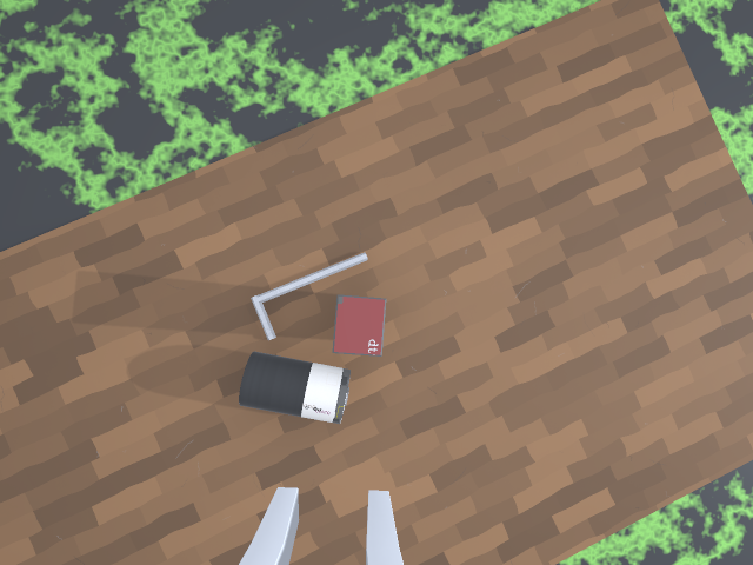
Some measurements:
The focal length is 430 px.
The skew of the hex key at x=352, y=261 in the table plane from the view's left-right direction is 22°.
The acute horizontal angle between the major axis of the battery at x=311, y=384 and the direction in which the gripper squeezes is 10°.
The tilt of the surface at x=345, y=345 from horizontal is 0°.
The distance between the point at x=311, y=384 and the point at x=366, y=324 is 60 mm.
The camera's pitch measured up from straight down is 4°.
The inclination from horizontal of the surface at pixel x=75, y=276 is 0°.
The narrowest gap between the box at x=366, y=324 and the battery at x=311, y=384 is 15 mm.
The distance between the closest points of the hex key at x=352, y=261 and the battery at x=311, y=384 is 10 mm.
